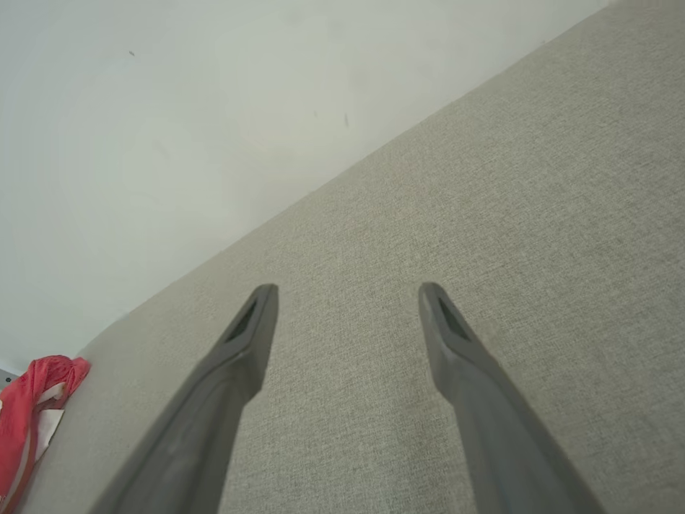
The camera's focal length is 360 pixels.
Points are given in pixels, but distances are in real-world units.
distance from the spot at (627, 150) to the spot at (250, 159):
491mm.
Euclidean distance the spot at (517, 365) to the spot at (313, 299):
147mm.
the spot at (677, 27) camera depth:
230mm.
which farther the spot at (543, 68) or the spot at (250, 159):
The spot at (250, 159).
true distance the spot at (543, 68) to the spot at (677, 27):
93mm.
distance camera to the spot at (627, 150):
186mm.
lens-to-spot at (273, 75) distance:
484mm.
